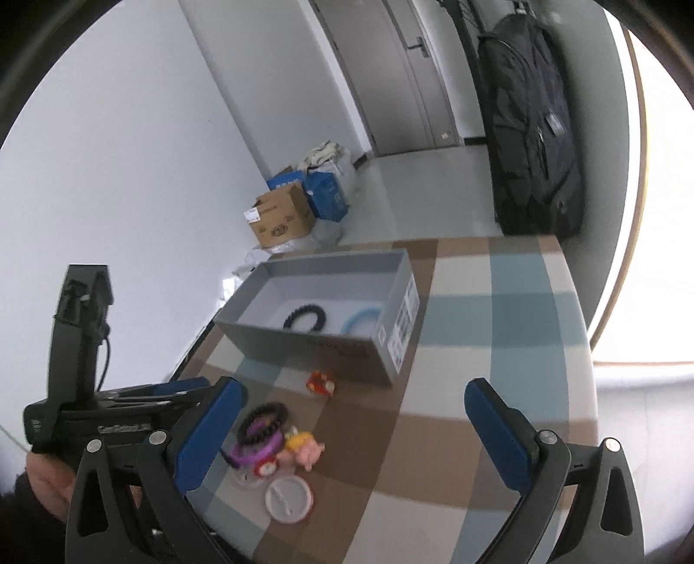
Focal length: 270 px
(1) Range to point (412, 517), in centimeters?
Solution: Its depth is about 12.2 cm.
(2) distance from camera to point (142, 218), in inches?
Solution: The camera is 29.7 in from point (142, 218).
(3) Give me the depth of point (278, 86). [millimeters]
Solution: Looks like 1262 mm.
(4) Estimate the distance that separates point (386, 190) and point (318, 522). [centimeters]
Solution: Roughly 174.0 cm in a straight line.
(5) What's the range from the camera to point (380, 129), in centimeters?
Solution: That's 212.3 cm.
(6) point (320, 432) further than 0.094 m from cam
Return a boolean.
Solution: true
